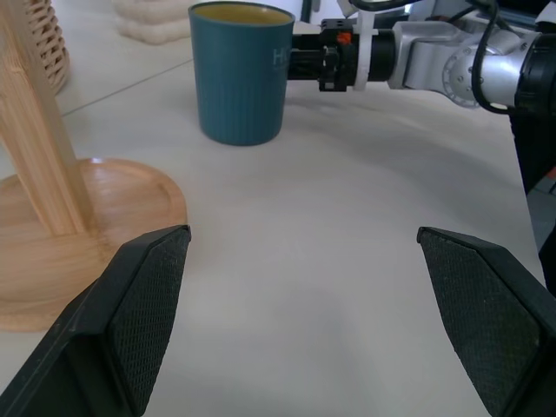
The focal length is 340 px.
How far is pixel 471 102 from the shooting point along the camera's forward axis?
0.295 metres

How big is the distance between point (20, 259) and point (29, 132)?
0.236 feet

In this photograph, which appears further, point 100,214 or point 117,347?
point 100,214

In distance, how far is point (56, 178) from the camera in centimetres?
16.4

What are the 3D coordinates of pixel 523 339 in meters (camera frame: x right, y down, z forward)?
(0.045, 0.024, 0.061)

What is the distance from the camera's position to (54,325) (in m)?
0.060

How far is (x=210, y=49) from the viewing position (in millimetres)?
243

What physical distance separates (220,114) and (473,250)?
0.237 m

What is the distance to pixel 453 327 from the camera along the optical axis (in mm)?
85

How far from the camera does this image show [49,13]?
0.319 metres

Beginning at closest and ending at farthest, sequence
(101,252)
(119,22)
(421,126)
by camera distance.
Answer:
(101,252) < (421,126) < (119,22)

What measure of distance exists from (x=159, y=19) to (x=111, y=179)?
0.345 metres

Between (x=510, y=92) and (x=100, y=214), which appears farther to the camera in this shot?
(x=510, y=92)

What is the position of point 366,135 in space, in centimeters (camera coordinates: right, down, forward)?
(8.6, -7.3, 33.4)

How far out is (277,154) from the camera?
0.293m

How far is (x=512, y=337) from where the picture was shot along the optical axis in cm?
6.4

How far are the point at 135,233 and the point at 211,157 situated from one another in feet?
0.342

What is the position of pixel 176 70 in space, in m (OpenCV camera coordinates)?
(-0.125, -0.172, 0.420)

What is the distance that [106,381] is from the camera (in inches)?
2.37

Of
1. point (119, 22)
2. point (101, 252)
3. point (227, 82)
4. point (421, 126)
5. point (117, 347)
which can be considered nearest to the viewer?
point (117, 347)

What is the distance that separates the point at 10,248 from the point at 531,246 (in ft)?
1.070

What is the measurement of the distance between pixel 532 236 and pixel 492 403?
22.6cm
